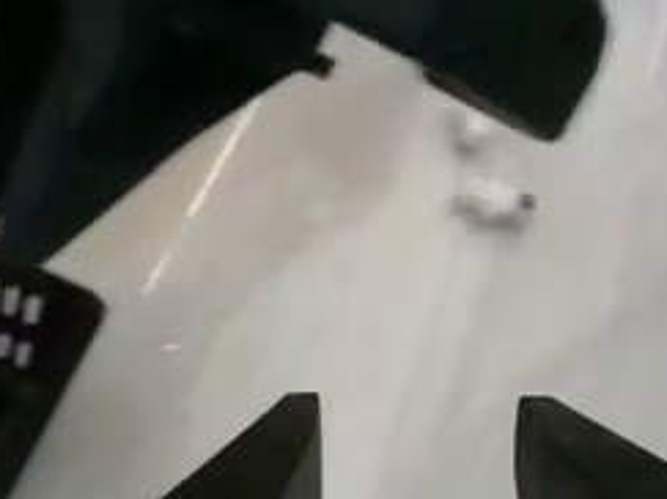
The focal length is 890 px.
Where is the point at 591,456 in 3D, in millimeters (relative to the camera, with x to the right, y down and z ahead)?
(25, 20, 86)

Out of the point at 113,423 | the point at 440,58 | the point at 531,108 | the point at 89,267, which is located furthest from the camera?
the point at 89,267

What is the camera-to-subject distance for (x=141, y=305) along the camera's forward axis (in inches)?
12.55

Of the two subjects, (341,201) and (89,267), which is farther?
(341,201)

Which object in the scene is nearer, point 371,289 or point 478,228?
point 371,289

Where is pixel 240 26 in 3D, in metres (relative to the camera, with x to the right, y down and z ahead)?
(-0.018, -0.043, 0.172)

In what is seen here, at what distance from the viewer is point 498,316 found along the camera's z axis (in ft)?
1.192

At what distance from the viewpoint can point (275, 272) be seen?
1.123 ft

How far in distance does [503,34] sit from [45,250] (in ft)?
0.357

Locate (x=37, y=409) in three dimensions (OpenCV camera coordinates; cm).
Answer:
(-8.0, 4.4, 24.0)

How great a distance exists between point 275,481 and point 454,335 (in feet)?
0.911

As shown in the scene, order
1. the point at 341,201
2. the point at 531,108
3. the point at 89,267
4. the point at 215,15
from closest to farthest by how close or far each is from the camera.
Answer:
the point at 531,108 → the point at 215,15 → the point at 89,267 → the point at 341,201

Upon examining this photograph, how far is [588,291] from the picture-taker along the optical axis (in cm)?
38.5

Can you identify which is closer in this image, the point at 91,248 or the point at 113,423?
the point at 113,423

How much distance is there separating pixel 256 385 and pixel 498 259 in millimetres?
124

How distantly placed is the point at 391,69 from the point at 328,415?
17.6cm

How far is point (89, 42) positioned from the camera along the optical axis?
6.58 inches

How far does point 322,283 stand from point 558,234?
0.386ft

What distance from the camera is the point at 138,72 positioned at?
0.170 m

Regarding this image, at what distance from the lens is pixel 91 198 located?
0.184 metres

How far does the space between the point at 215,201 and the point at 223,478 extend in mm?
275

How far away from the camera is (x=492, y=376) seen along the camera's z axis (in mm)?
348

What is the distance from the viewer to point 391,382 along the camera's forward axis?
33.4 centimetres
